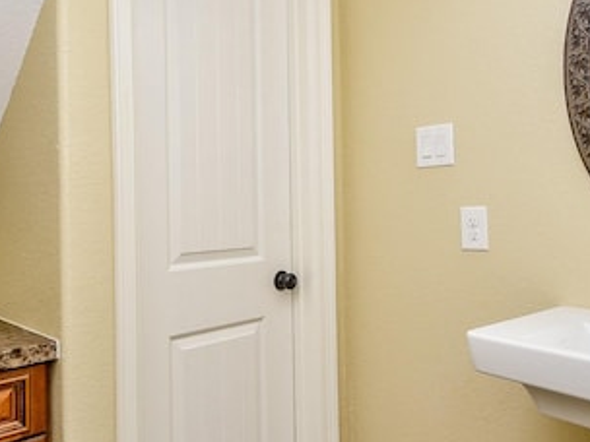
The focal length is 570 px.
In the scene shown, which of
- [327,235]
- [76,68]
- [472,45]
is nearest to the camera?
[76,68]

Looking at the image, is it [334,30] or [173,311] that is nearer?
[173,311]

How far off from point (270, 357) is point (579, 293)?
3.05 ft

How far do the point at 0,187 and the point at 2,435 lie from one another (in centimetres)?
61

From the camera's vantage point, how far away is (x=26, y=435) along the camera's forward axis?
1.30m

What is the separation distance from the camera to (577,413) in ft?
3.55

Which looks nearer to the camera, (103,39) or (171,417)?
(103,39)

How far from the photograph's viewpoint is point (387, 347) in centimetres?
185

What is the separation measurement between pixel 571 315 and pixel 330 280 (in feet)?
2.50

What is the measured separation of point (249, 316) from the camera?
70.1 inches

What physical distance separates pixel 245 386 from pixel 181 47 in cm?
102

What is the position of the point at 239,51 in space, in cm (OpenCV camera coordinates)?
(-17, -52, 174)

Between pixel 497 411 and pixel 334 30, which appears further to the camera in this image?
pixel 334 30

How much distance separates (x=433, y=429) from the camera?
1729mm

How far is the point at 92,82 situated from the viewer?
131cm

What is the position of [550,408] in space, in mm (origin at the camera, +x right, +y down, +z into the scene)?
(500, 363, 1122)

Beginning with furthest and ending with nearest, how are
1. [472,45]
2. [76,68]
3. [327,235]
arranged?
1. [327,235]
2. [472,45]
3. [76,68]

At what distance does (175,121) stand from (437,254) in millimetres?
845

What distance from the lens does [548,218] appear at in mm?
1430

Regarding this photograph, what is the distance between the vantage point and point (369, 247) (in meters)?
1.88

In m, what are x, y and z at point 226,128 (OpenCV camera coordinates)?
(-0.20, -0.28, 1.71)

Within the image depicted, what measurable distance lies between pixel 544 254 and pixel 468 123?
16.3 inches

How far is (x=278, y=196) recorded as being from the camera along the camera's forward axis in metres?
1.84
